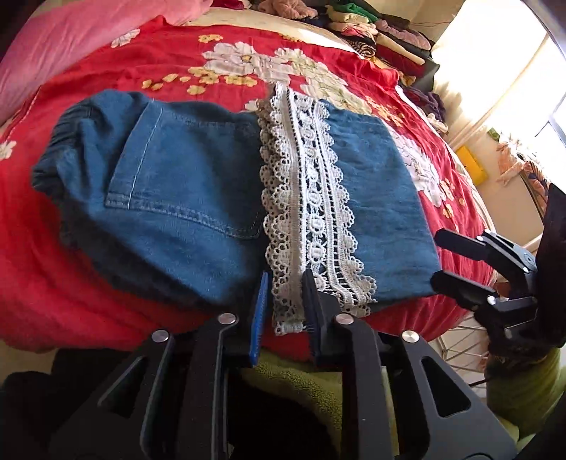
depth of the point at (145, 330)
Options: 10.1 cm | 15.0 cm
10.1 cm
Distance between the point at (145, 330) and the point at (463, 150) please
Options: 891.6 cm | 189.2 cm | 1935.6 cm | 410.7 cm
189.2 cm
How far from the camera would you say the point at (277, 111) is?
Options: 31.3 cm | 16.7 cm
16.7 cm
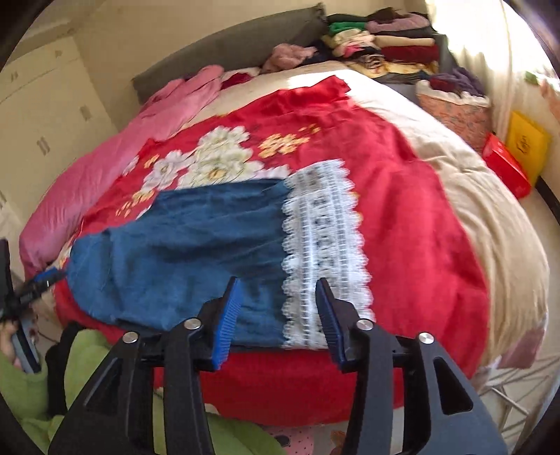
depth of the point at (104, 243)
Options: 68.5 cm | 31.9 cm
31.9 cm
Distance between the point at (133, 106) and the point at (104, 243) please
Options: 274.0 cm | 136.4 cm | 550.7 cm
274.0 cm
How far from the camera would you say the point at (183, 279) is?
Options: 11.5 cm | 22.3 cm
22.3 cm
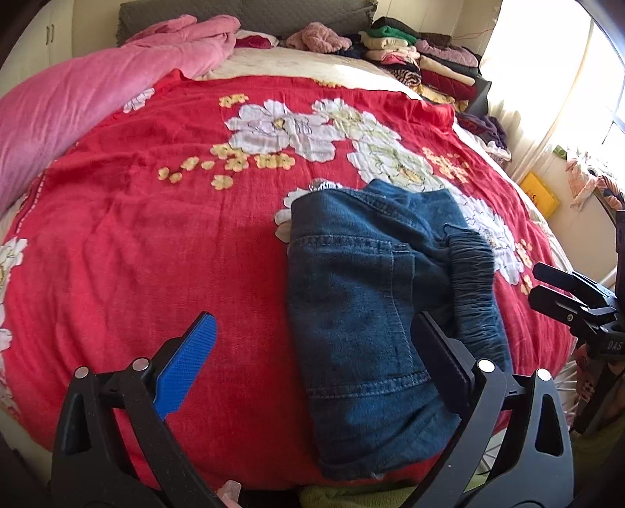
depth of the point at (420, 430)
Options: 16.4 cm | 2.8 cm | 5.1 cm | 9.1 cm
9.1 cm
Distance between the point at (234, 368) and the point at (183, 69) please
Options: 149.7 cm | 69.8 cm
69.8 cm
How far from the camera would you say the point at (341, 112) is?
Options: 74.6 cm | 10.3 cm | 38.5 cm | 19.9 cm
38.5 cm
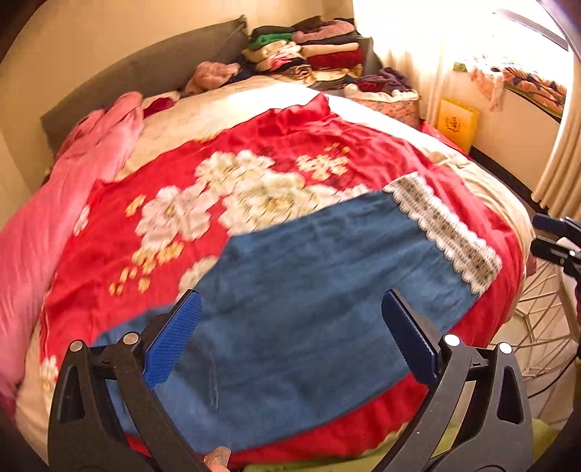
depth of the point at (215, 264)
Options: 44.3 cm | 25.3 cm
25.3 cm
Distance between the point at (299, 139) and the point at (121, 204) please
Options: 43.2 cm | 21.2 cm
43.2 cm
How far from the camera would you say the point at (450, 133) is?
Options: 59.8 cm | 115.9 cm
115.9 cm
